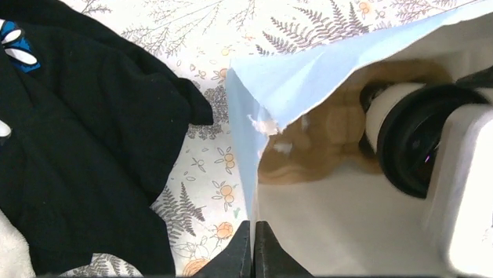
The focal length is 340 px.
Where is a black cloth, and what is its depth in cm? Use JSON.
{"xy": [97, 107], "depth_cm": 34.0}
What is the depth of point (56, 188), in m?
0.32
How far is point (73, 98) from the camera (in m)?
0.33
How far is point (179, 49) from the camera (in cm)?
38.0
